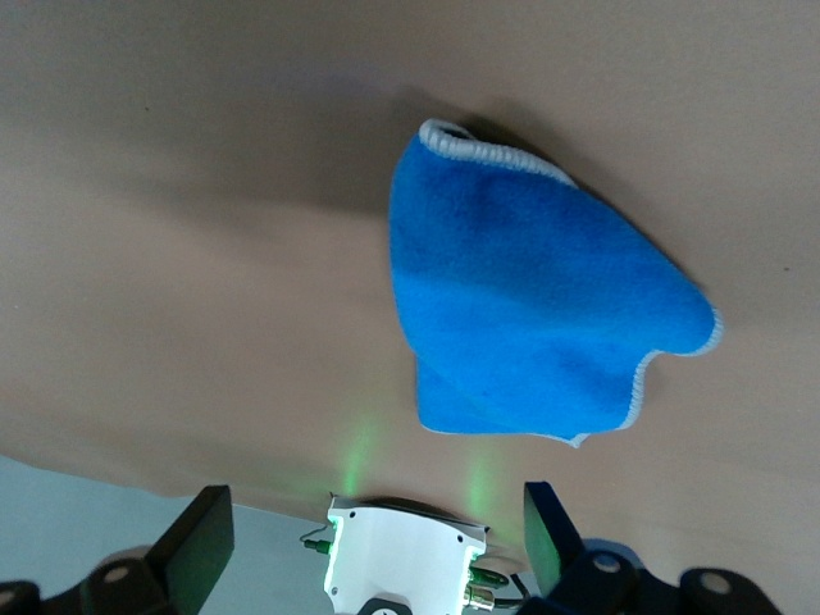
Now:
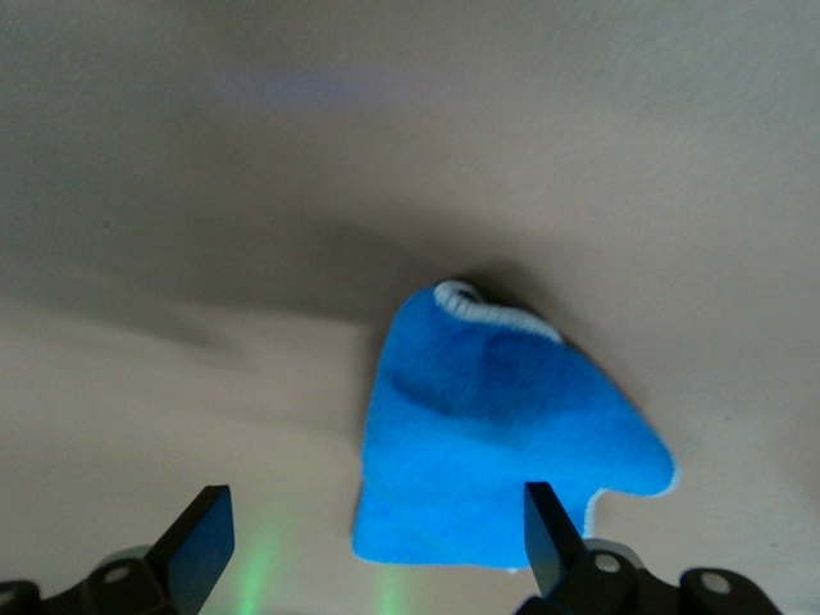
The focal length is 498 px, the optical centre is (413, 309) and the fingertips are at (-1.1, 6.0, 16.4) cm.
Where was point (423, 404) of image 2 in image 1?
[427, 251]
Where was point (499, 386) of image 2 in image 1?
[497, 227]
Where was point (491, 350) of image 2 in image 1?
[486, 190]
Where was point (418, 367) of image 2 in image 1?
[415, 211]
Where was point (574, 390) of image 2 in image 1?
[581, 230]
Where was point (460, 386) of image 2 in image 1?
[455, 227]
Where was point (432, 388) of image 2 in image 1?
[431, 233]
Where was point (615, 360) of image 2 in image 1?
[646, 210]
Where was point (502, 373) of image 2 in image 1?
[500, 213]
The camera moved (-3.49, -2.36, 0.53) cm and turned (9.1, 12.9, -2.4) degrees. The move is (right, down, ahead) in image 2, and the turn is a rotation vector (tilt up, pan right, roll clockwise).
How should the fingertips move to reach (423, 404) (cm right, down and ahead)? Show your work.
In image 1: (427, 251)
Lens distortion: small
With the camera's turn undone = (427, 251) rotated by (-9.1, -12.9, 2.4) degrees = (314, 329)
Shift in x = 314 - 423 = -109 px
Pixels from centre = 314 - 413 = -99 px
Depth = (focal length · move right - pixels from centre · move ahead) / shift = (498 · (-3.49) - (-99) · 0.53) / (-109) = (-1738.02 - (-52.47)) / (-109) = -1685.55 / (-109) = 15.5 cm
Right of the camera = (x - centre x) · depth / focal length = (423 - 413) · 15.5 / 498 = 0.3 cm
Down from the camera = (y - centre y) · depth / focal length = (404 - 309) · 15.5 / 498 = 3.0 cm
From the fingertips = (right, down, depth) - fingertips = (0.3, 3.0, 15.5) - (-1.1, 6.0, 16.4) = (1.4, -3.0, -0.9) cm
Would closing now pinch that exact spot? no
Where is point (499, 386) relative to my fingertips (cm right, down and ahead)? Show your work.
In image 1: (497, 227)
Lens distortion: small
With the camera's turn undone = (497, 227) rotated by (-9.1, -12.9, 2.4) degrees = (385, 309)
Shift in x = 385 - 499 = -114 px
Pixels from centre = 385 - 413 = -28 px
Depth = (focal length · move right - pixels from centre · move ahead) / shift = (498 · (-3.49) - (-28) · 0.53) / (-114) = (-1738.02 - (-14.84)) / (-114) = -1723.18 / (-114) = 15.1 cm
Right of the camera = (x - centre x) · depth / focal length = (499 - 413) · 15.1 / 498 = 2.6 cm
Down from the camera = (y - centre y) · depth / focal length = (386 - 309) · 15.1 / 498 = 2.3 cm
From the fingertips = (right, down, depth) - fingertips = (2.6, 2.3, 15.1) - (-1.1, 6.0, 16.4) = (3.7, -3.7, -1.3) cm
Would closing now pinch that exact spot? no
